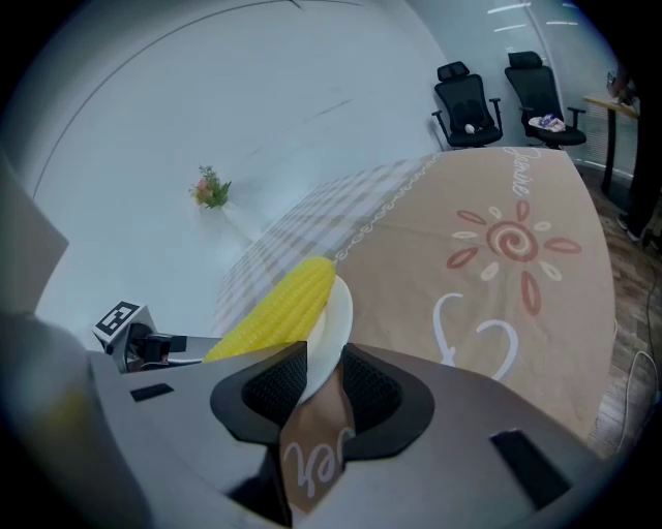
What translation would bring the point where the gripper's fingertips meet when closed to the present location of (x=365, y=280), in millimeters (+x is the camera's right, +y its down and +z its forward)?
(43, -38, 47)

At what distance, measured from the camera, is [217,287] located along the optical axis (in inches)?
26.63

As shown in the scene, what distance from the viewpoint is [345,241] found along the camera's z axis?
22.1 cm

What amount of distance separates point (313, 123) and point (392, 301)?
37.21 inches

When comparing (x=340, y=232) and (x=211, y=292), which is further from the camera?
(x=211, y=292)

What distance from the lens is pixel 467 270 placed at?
0.098 m

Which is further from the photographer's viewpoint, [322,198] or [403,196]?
[322,198]

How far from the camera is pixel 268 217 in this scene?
705 mm

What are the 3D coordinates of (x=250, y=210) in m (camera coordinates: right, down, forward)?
(-0.359, -0.255, 0.651)

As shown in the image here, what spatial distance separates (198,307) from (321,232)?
2.589ft

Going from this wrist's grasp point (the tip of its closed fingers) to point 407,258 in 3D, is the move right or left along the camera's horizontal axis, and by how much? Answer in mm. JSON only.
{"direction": "right", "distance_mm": 82}

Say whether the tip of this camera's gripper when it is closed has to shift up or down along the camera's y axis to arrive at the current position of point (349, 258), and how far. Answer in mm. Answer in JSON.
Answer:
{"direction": "up", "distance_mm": 62}

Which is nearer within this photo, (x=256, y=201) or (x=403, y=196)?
(x=403, y=196)

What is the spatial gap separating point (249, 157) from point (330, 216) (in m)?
0.583

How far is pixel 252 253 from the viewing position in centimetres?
50.1

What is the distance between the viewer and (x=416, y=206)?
183mm

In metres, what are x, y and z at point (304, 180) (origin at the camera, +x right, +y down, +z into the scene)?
(-0.125, -0.435, 0.731)

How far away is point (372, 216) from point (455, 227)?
11.9 centimetres

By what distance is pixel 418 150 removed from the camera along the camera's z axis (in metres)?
1.075

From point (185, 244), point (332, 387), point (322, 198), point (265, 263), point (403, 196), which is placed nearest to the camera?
point (332, 387)

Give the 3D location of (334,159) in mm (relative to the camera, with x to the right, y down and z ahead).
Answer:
(30, -591, 770)

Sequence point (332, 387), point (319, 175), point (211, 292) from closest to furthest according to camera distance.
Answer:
point (332, 387), point (211, 292), point (319, 175)

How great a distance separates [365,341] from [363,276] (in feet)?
0.219

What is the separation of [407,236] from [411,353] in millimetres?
120

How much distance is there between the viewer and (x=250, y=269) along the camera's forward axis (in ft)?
1.314

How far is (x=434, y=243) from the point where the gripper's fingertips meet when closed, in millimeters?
134

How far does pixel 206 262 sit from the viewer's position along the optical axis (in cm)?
61.9
